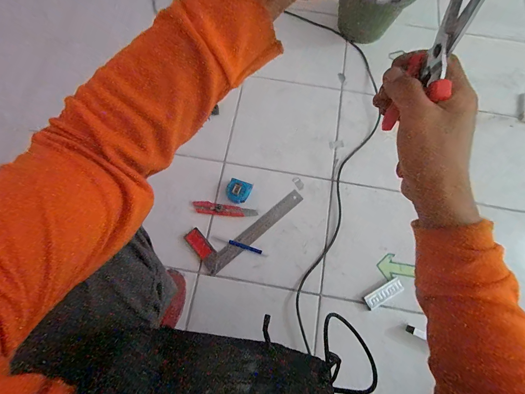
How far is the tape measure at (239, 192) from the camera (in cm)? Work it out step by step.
Endpoints: (226, 187), (249, 195)
Real size ≈ 6.4 cm
Apparent size = √((249 - 226)² + (195 - 187)²) = 24 px
Focal length ≈ 280 px
Depth = focal length · real size / apparent size = 280 · 6.4 / 24 = 74.7 cm
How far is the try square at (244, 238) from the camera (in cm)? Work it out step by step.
Endpoints: (205, 269), (296, 190)
Real size ≈ 30.9 cm
Apparent size = √((296 - 205)² + (269 - 190)²) = 121 px
Depth = focal length · real size / apparent size = 280 · 30.9 / 121 = 71.5 cm
